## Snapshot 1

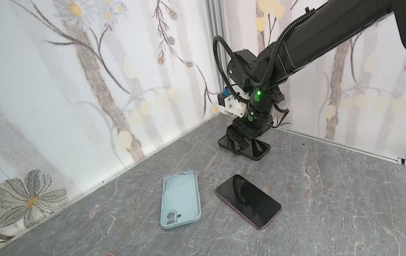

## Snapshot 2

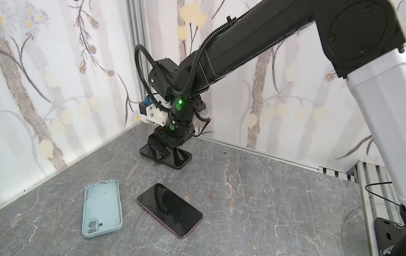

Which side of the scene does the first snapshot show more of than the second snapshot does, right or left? Left.
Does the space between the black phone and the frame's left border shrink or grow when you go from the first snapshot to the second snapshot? Shrink.
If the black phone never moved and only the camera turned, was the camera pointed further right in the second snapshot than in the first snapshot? Yes.
